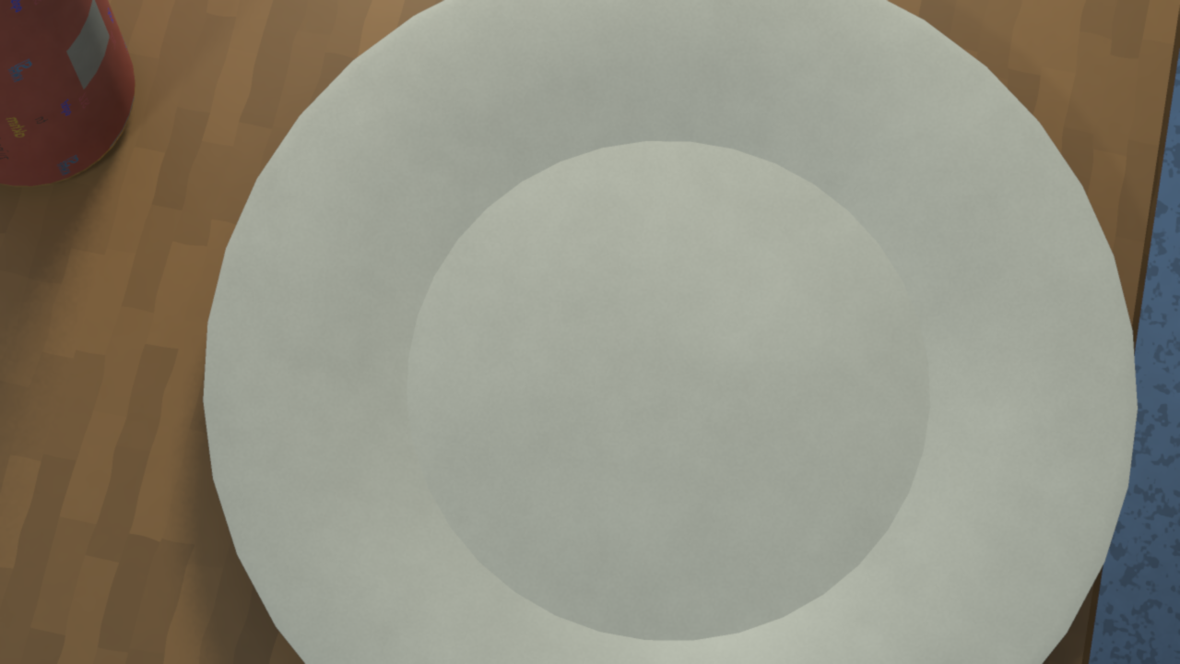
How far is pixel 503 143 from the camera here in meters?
0.639

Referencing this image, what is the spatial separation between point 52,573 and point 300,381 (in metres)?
0.076

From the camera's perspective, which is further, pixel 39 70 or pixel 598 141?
pixel 598 141

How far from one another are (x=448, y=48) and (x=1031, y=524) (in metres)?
0.188

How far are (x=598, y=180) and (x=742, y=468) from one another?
0.274 ft

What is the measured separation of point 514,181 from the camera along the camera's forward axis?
2.096 ft

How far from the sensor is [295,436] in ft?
1.995

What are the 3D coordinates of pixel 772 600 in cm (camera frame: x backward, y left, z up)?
(-60.5, -4.4, -6.5)

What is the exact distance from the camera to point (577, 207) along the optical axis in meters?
0.637

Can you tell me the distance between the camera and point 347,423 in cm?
61.3

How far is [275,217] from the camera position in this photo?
0.622 m

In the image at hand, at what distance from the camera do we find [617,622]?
60.3 cm

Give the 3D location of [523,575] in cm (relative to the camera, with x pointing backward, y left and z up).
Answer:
(-60.7, 1.6, -5.9)

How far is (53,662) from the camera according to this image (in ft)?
1.980

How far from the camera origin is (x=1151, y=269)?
1.560m

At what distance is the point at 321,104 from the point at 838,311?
5.49 inches

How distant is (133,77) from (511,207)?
103 millimetres

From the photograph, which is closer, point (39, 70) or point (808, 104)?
point (39, 70)

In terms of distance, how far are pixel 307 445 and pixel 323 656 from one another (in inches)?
2.09

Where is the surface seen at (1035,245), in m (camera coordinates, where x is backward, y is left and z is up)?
(-0.624, -0.111, 0.021)
